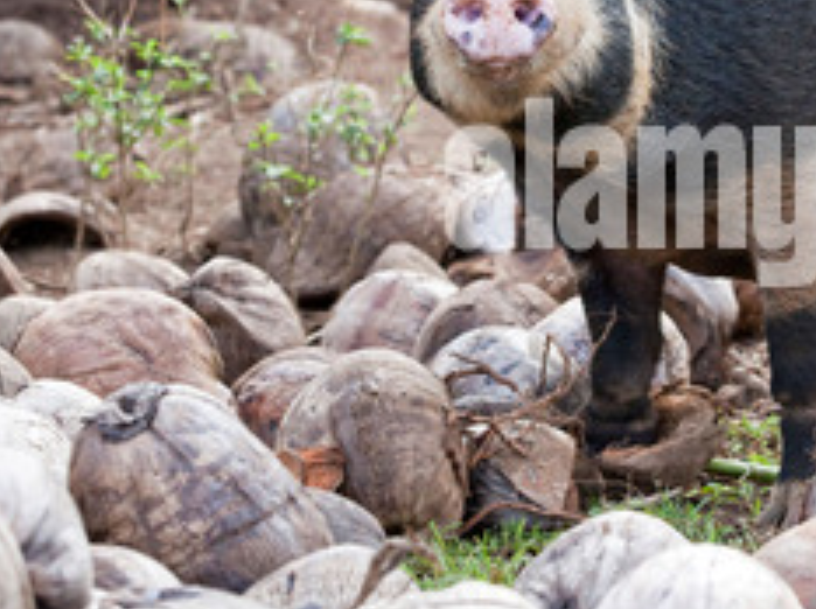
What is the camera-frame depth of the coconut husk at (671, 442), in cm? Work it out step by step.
Opposite edges: (606, 482), (704, 390)
True size across the view ≈ 28.5 cm
Size in the image = sqrt((704 - 606)^2 + (482 - 390)^2) = 134 px
Focal length ≈ 2120 px
Depth = focal length * true size / size in the image = 2120 * 28.5 / 134 = 450.9 cm
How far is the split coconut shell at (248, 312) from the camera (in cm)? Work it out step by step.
Opposite edges: (210, 259), (267, 357)
True size across the view ≈ 25.3 cm
Size in the image = sqrt((267 - 210)^2 + (357 - 259)^2) = 113 px
Depth = focal length * true size / size in the image = 2120 * 25.3 / 113 = 474.7 cm
